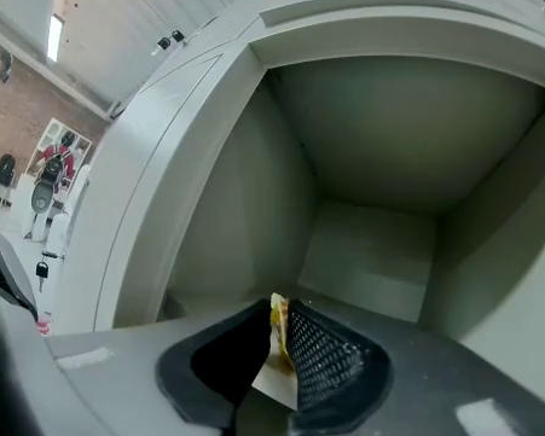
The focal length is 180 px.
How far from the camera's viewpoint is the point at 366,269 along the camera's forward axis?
1.219ft

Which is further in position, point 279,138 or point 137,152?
point 279,138

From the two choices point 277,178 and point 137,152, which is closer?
point 137,152

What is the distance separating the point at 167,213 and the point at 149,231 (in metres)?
0.014

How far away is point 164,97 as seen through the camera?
0.148 meters

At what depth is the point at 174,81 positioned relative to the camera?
0.157 meters

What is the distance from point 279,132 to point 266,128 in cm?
2.9

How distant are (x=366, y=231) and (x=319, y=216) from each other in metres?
0.121

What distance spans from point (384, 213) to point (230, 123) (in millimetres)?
404

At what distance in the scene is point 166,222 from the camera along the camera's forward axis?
9.7 cm

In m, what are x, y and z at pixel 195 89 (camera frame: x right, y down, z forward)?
(-0.060, -0.097, 0.116)

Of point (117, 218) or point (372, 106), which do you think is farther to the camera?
point (372, 106)

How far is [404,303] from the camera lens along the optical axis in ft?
1.034

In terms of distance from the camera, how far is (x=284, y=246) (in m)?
0.315

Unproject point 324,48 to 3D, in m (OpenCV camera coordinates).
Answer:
(0.035, -0.118, 0.096)

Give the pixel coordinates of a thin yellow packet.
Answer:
(277, 315)

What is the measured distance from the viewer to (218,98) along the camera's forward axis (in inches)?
4.19

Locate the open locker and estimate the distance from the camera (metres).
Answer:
(381,137), 0.185 metres

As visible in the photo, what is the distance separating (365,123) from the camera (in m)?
0.176
